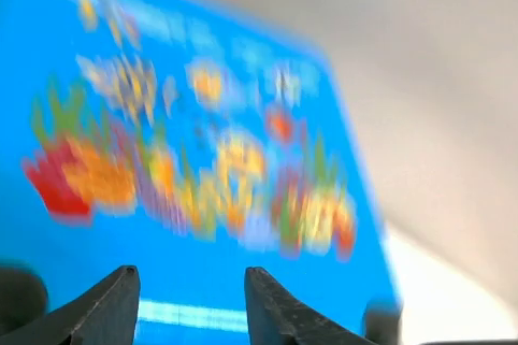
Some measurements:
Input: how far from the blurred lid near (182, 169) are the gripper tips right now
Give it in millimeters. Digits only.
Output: 165
